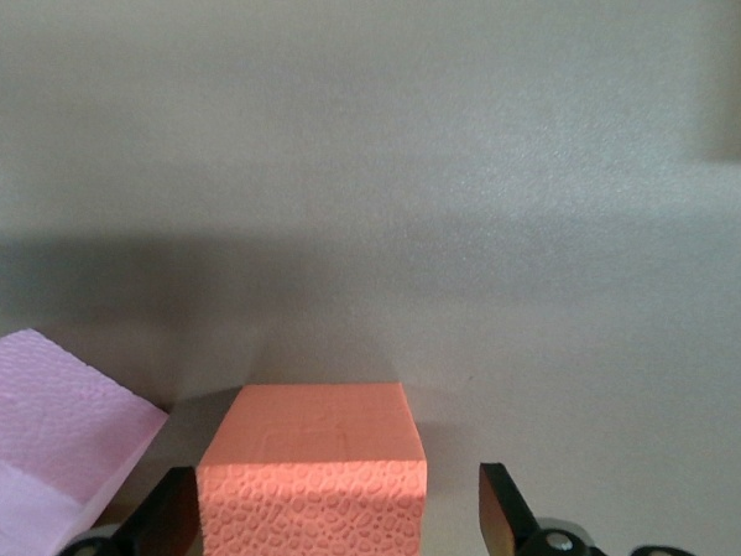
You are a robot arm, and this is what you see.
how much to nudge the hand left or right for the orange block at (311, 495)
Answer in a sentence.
To line the gripper up with the orange block at (311, 495), it needs to move 0.5 cm left.
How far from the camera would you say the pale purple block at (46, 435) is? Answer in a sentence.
The range from the camera to the pale purple block at (46, 435) is 13.6 cm.
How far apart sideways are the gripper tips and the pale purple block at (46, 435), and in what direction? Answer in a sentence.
Measured left/right from the fingertips, the pale purple block at (46, 435) sits 8.2 cm left.
